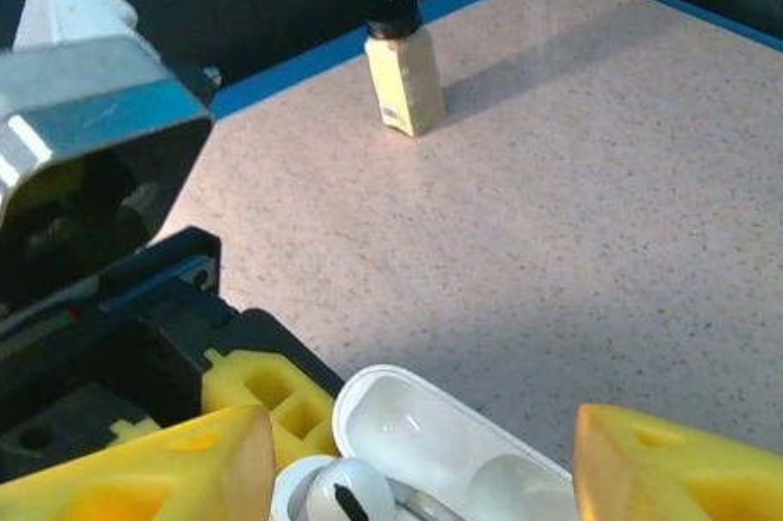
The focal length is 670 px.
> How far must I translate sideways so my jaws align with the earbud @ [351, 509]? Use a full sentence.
The lateral offset of the earbud @ [351, 509] from the gripper fingertips is 1.2 cm to the left.
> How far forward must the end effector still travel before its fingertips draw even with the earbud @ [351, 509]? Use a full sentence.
To be level with the earbud @ [351, 509], the gripper must still advance 1.2 cm.
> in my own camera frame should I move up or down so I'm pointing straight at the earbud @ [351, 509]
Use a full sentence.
Aiming the end effector at the earbud @ [351, 509] requires, in the camera image, a move down.
